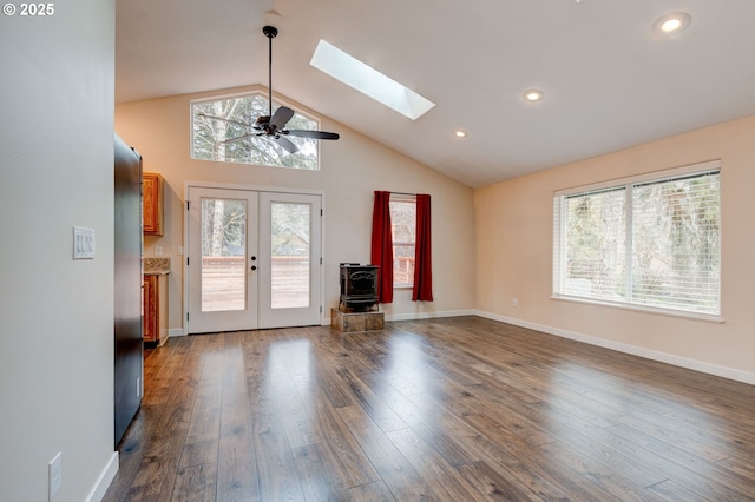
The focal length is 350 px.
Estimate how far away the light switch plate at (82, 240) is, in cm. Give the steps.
Endpoints: (84, 227), (84, 259)
Actual span: about 13.6 cm
Apparent span = 259 - 227 = 32 px
Distance = focal length * actual span / apparent span = 350 * 13.6 / 32 = 148.8 cm
